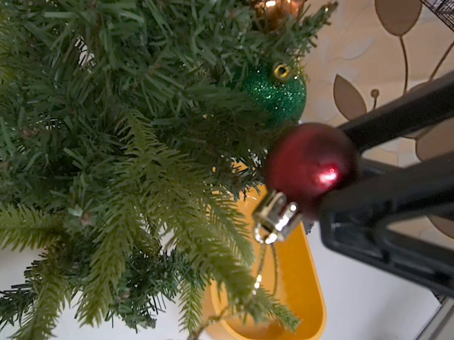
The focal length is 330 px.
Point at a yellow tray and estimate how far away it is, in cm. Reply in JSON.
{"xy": [300, 290], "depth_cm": 46.3}
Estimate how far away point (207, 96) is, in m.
0.183
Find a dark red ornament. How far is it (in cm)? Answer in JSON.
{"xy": [313, 157], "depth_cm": 9.7}
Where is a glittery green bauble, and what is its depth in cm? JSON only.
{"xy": [280, 97], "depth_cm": 19.5}
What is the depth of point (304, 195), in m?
0.099
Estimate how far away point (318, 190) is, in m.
0.097
